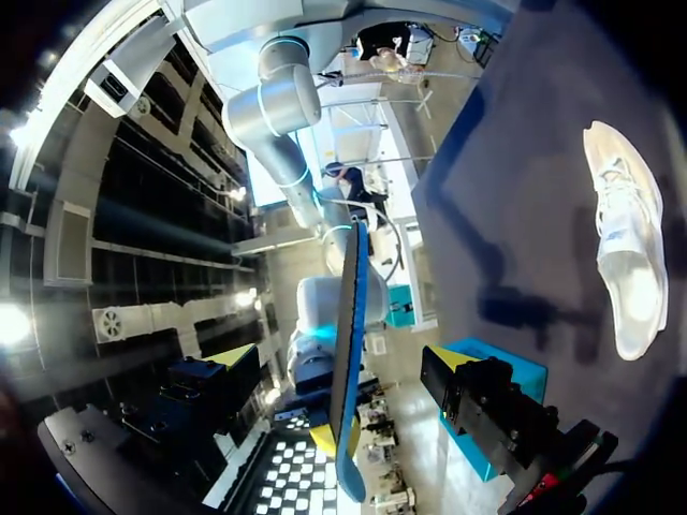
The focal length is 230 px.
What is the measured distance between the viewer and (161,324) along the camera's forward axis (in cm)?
409.6

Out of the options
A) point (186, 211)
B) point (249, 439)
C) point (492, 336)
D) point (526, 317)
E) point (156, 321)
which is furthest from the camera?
point (249, 439)

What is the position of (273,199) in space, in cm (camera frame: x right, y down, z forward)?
(-60.9, -56.9, 190.8)

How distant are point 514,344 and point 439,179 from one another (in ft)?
1.897

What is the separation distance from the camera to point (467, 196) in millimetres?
557

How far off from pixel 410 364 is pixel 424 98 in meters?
4.734

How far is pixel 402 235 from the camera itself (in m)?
1.517

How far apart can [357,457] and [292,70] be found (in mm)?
9632

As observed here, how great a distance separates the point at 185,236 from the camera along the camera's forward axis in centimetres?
510.5

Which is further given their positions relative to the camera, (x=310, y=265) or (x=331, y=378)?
(x=310, y=265)

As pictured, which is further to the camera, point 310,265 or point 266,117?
point 310,265

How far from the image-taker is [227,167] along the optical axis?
22.764 ft

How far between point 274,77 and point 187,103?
25.293ft

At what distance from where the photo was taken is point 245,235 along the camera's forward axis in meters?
8.005

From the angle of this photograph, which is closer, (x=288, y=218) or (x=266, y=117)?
(x=266, y=117)

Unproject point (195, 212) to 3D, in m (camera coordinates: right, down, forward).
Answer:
(-4.256, -1.457, 5.547)

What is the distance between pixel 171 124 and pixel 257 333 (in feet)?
26.147

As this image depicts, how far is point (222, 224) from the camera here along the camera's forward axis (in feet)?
22.165

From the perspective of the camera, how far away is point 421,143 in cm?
225.8

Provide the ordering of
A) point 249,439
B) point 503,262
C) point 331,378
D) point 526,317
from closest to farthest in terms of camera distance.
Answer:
point 331,378, point 526,317, point 503,262, point 249,439

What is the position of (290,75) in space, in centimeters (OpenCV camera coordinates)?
(-9.1, -33.5, 29.6)

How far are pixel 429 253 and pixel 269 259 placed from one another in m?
7.742

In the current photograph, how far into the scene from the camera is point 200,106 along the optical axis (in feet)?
16.481
